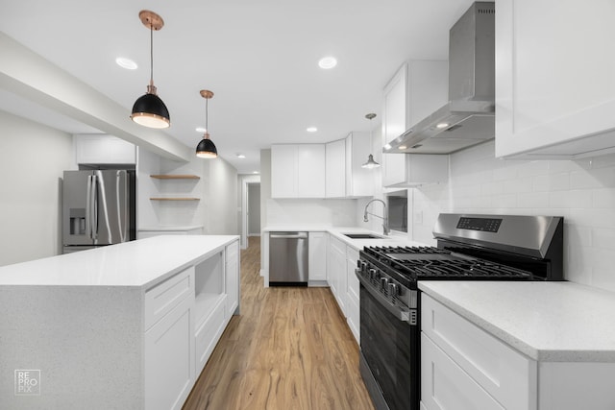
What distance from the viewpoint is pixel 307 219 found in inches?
186

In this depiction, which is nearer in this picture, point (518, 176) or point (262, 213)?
point (518, 176)

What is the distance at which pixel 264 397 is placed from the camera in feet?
5.48

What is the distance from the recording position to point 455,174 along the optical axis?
6.45ft

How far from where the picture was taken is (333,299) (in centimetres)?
347

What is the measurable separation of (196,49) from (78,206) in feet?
10.8

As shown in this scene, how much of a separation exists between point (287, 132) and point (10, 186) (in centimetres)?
349

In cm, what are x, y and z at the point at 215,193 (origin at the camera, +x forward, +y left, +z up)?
(555, 200, 25)

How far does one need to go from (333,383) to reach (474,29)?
238 centimetres

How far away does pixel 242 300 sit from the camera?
3.48 meters

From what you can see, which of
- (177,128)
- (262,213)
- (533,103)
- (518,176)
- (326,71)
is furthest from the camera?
(262,213)

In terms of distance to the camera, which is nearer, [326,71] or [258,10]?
[258,10]

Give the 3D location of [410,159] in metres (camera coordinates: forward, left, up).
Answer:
(2.04, -0.82, 0.36)

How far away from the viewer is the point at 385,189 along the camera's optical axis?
3301mm

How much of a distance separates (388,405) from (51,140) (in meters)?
5.05

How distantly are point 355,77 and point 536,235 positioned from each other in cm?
176

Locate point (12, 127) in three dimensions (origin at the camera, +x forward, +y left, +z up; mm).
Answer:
(3102, 3591, 946)

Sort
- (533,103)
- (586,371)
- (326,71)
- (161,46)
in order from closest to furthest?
(586,371) → (533,103) → (161,46) → (326,71)

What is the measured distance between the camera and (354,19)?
1561 millimetres

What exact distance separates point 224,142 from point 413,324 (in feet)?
13.7

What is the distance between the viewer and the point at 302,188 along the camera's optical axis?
443cm

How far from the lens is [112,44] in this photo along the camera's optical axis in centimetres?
179

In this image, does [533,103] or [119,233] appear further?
[119,233]
